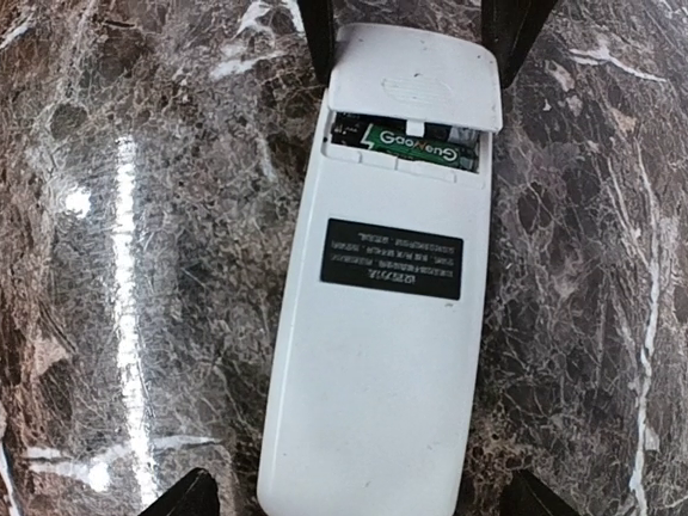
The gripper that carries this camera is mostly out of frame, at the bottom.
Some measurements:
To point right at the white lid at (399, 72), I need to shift 0.4 in to the right and 3.8 in up.
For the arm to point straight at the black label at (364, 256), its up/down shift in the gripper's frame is 2.0 in up.
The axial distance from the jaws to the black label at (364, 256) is 1.4 in.
